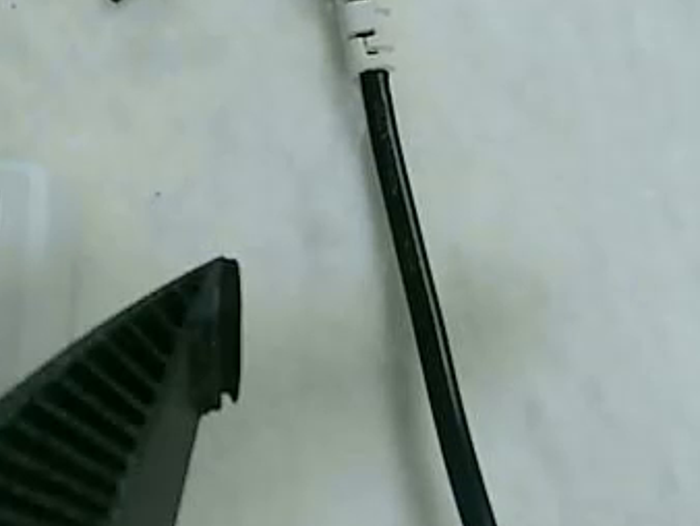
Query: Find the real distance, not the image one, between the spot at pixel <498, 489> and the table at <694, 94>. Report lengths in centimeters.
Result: 8.0 cm
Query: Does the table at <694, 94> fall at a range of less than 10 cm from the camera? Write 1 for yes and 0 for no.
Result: 0
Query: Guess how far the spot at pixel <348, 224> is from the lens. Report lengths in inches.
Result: 6.7 in
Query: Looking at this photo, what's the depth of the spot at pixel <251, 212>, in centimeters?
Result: 17.1 cm
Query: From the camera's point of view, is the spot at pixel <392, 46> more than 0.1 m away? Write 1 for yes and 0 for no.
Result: 1
